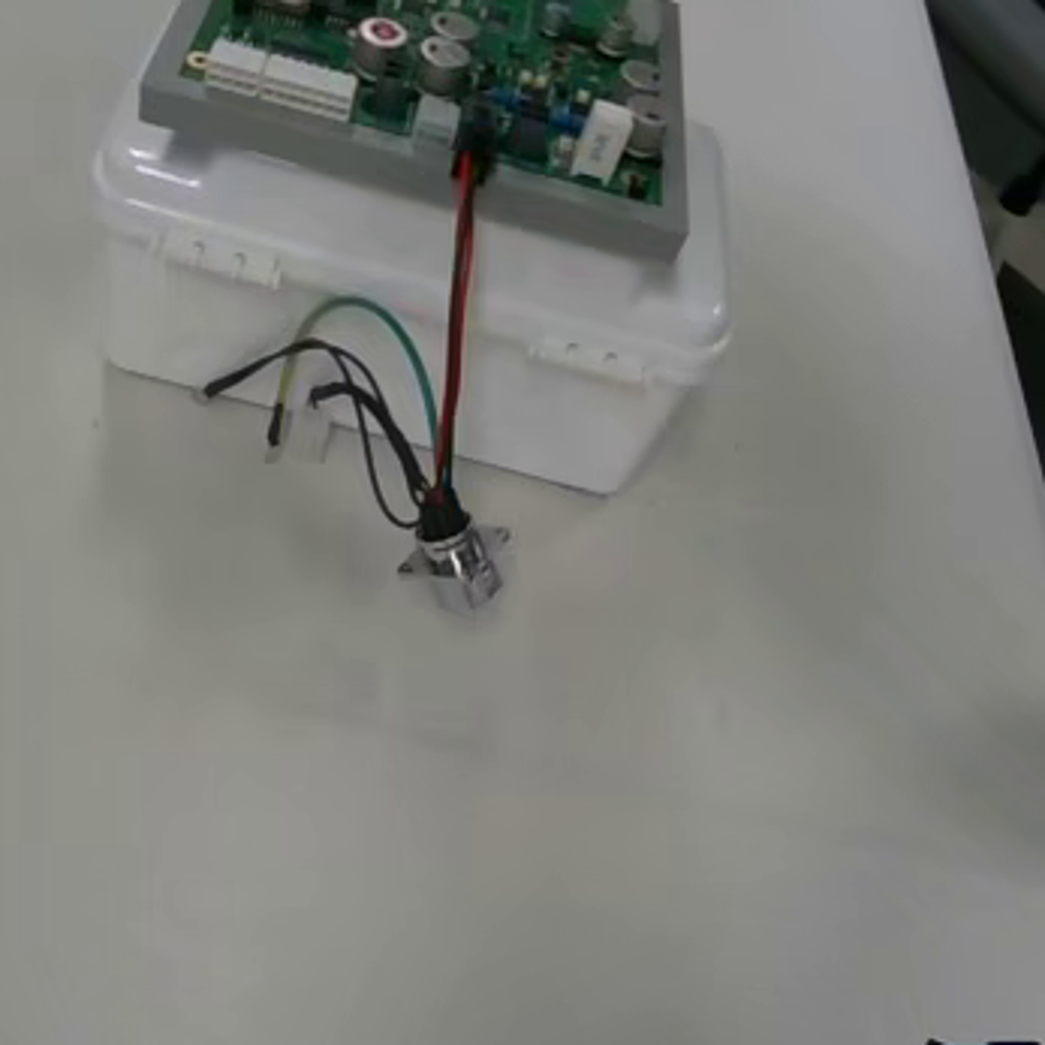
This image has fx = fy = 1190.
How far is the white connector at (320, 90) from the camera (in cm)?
40.9
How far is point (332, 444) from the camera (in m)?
0.514
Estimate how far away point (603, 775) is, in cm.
45.2
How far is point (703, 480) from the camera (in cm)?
55.6
